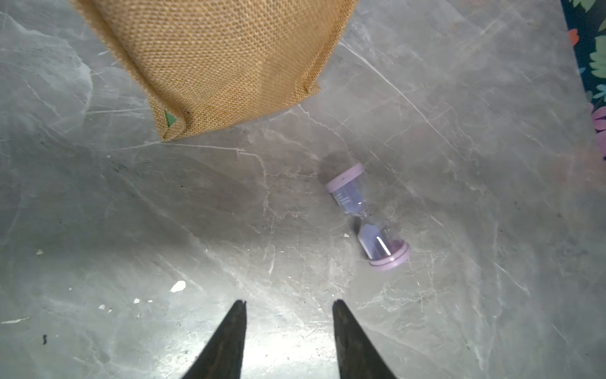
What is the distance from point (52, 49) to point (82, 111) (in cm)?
7.1

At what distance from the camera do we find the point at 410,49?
0.305 metres

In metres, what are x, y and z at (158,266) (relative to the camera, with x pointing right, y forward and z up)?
(-0.127, 0.200, -0.067)

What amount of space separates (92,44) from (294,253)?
0.297 meters

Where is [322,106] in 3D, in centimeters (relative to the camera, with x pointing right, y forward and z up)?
(3.6, 26.2, 9.7)

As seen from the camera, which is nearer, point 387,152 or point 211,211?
point 211,211

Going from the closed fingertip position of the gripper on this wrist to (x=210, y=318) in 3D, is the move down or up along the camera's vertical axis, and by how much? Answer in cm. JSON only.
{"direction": "down", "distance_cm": 6.3}

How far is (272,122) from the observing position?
0.246m

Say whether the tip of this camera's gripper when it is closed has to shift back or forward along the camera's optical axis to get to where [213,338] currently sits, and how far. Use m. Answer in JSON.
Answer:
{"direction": "back", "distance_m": 0.024}

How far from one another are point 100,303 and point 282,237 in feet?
0.558

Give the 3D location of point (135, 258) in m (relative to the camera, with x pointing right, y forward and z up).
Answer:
(-0.148, 0.198, -0.059)

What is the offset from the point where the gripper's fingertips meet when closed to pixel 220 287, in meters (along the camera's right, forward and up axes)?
(-0.071, 0.111, -0.038)

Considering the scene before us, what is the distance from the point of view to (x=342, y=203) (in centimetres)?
24.4

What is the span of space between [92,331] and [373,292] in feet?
0.879

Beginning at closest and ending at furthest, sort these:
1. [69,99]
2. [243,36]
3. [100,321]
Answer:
[243,36] < [100,321] < [69,99]

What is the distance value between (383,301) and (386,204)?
10.2 cm

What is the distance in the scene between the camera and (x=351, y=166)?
0.836ft

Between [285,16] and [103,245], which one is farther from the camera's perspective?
[103,245]

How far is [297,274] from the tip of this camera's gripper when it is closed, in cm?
13.0

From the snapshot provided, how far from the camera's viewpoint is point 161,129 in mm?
215

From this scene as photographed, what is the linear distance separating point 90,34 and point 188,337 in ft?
1.014

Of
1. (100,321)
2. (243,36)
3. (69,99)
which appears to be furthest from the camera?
(69,99)

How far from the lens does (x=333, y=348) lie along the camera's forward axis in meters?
0.215

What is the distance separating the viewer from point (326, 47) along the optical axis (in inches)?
7.87

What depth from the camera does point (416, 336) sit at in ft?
0.765

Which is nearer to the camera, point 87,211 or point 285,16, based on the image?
point 285,16

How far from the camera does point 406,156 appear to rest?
0.892ft
